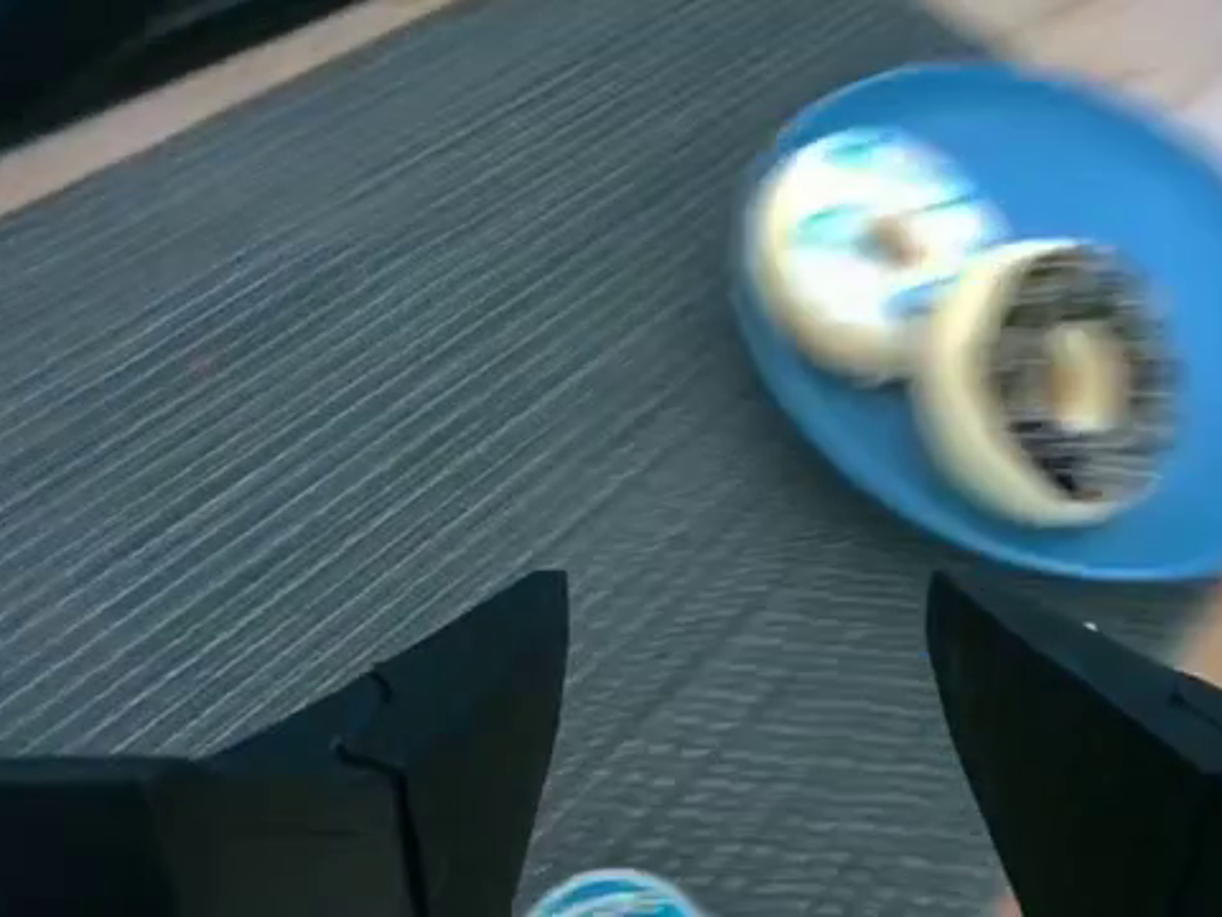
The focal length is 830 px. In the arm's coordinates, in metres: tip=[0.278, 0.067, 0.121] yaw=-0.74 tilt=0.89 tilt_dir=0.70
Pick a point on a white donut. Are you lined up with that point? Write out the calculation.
White donut: at (869, 217)
Spot straight below the gripper: (645, 776)
Offset right in the image ~ 0.058 m
Offset up in the image ~ 0.153 m
Image right, in the arm's axes = (cos(yaw), sin(yaw)) = (cos(-0.74), sin(-0.74)) = (0.738, -0.674)
Image up, in the arm's axes = (-sin(yaw), cos(yaw)) = (0.674, 0.738)
Move = offset right * image right + offset up * image up = 0.058 * (0.738, -0.674) + 0.153 * (0.674, 0.738) = (0.146, 0.074) m
Goal = tip + move = (0.278, 0.067) + (0.146, 0.074) = (0.424, 0.141) m
Distance to move = sqrt(0.146**2 + 0.074**2) = 0.164 m
Lined up (within 0.02 m)? 0.164 >= 0.02, so no
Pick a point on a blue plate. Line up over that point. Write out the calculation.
Blue plate: at (1085, 174)
Spot straight below the gripper: (645, 776)
Offset right in the image ~ 0.158 m
Offset up in the image ~ 0.214 m
Image right, in the arm's axes = (cos(yaw), sin(yaw)) = (cos(-0.74), sin(-0.74)) = (0.738, -0.674)
Image up, in the arm's axes = (-sin(yaw), cos(yaw)) = (0.674, 0.738)
Move = offset right * image right + offset up * image up = 0.158 * (0.738, -0.674) + 0.214 * (0.674, 0.738) = (0.261, 0.051) m
Goal = tip + move = (0.278, 0.067) + (0.261, 0.051) = (0.539, 0.118) m
Distance to move = sqrt(0.261**2 + 0.051**2) = 0.266 m
Lined up to begin with (within 0.02 m)? 0.266 >= 0.02, so no
